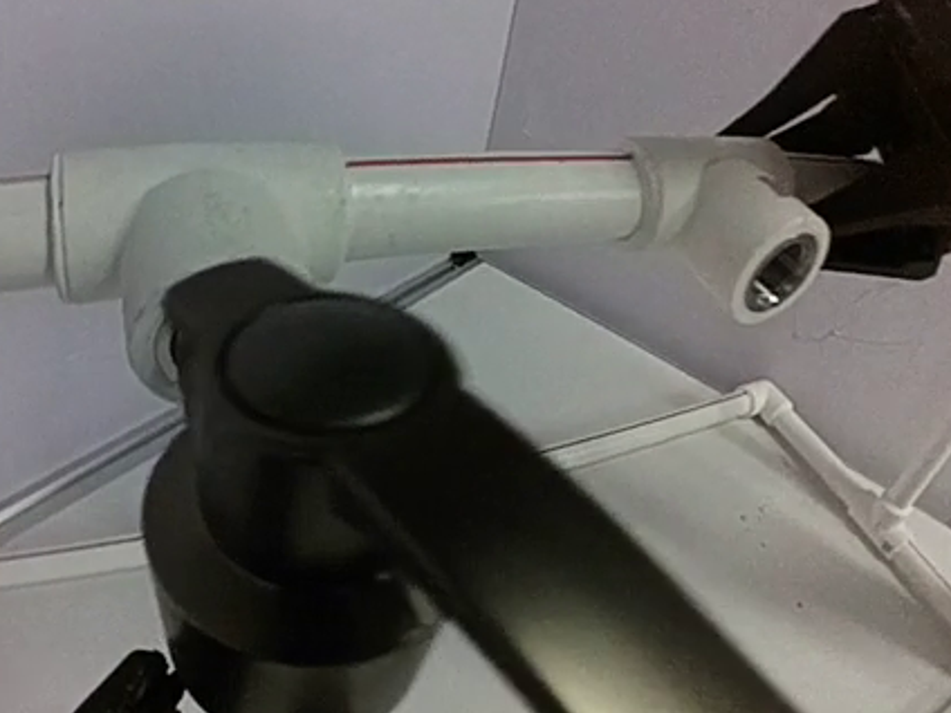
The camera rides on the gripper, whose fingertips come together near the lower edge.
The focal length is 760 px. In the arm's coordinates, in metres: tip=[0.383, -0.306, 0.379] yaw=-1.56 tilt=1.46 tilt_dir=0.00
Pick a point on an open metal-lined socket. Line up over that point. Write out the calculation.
Open metal-lined socket: pixel (779, 254)
Spot straight below the gripper: (380, 681)
Offset right in the picture ≈ 0.110 m
Offset up in the picture ≈ 0.119 m
Picture right, in the arm's axes = (cos(yaw), sin(yaw)) = (cos(-1.56), sin(-1.56)) = (0.011, -1.000)
Picture up, in the arm's axes = (-sin(yaw), cos(yaw)) = (1.000, 0.011)
Move = offset right × picture right + offset up × picture up = 0.110 × (0.011, -1.000) + 0.119 × (1.000, 0.011) = (0.120, -0.109) m
Goal = tip + move = (0.383, -0.306) + (0.120, -0.109) = (0.503, -0.415) m
Distance to move = √(0.120² + (-0.109)²) = 0.162 m
Lined up to begin with (within 0.02 m)? 0.162 ≥ 0.02, so no
